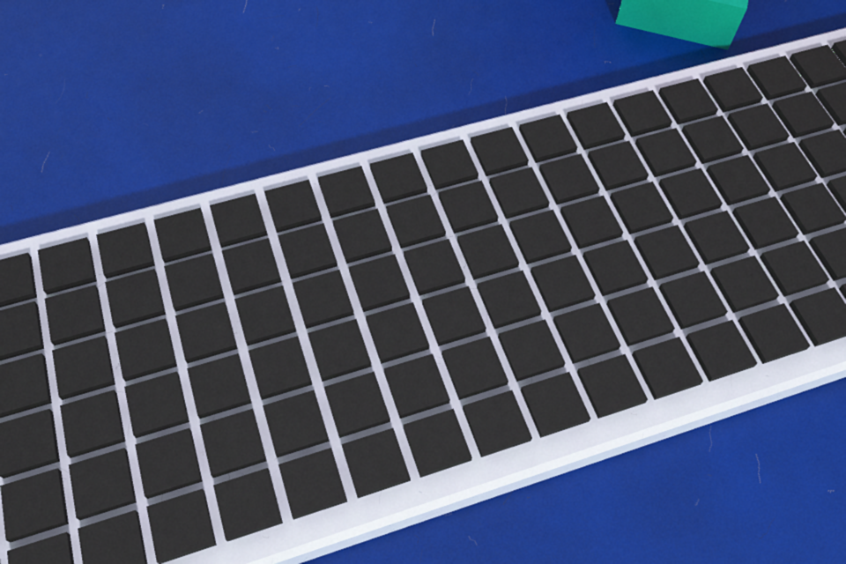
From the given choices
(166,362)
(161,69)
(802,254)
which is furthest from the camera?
(161,69)

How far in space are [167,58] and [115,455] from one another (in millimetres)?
172

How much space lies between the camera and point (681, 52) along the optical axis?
350 mm

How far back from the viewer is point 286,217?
0.938 feet

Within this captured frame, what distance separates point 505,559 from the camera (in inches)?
9.82

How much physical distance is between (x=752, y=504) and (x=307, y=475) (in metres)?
0.135

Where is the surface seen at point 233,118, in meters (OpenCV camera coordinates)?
(-0.073, -0.063, 0.328)

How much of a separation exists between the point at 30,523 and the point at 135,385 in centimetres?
4.7

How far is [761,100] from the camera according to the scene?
1.049 feet

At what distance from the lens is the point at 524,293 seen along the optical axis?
0.274 meters

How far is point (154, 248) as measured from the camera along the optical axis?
282 millimetres

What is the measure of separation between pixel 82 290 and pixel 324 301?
0.078 meters

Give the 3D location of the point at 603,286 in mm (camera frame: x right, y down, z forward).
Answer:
(59, 2, 275)

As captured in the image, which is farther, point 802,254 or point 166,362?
point 802,254

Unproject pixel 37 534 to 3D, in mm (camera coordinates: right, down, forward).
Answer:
(-108, 71, 236)

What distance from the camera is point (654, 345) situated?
26.5cm

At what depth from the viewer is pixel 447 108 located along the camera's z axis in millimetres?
332

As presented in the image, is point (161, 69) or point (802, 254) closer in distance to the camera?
point (802, 254)

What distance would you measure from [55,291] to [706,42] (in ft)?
0.882

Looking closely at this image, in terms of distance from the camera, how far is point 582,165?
29.9cm

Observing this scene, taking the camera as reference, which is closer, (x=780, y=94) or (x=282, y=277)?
(x=282, y=277)

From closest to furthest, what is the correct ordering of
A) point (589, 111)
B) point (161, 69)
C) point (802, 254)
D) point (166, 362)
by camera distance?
point (166, 362), point (802, 254), point (589, 111), point (161, 69)

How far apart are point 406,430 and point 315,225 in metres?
0.080
